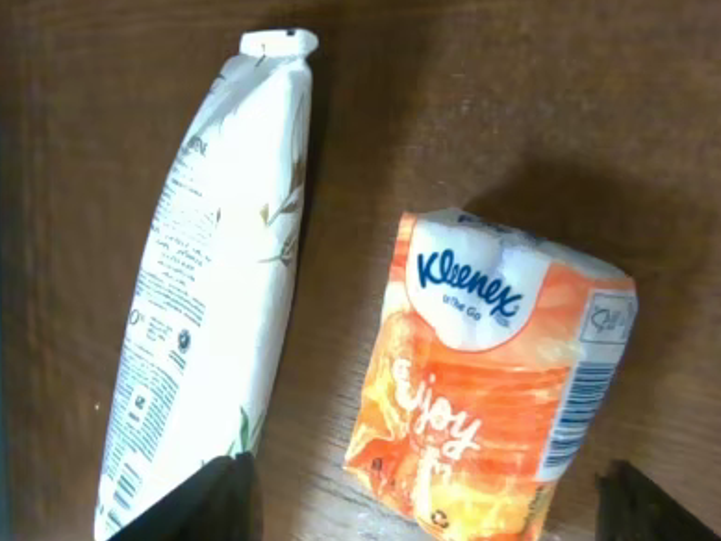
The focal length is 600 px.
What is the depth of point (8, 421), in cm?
38.8
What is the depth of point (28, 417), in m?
0.366
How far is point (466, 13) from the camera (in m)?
0.161
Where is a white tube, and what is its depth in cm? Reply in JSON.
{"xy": [208, 314], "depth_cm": 18.8}
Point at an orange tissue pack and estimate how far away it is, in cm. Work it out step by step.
Location: (510, 310)
Opposite edges: (426, 530), (529, 236)
Size in the image = √((529 − 426)² + (530 − 236)²) = 312 px
True size ≈ 7.2 cm
Depth = focal length × true size ÷ size in the image = 600 × 7.2 ÷ 312 = 13.8 cm
